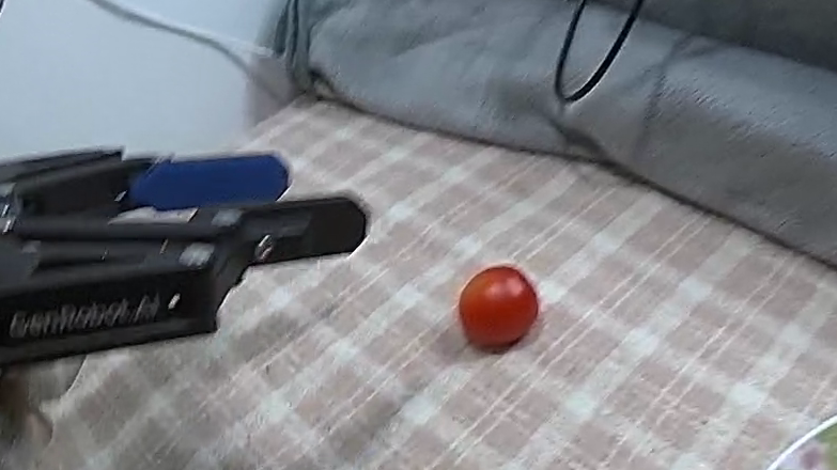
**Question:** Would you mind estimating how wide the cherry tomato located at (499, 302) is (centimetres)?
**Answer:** 3.2

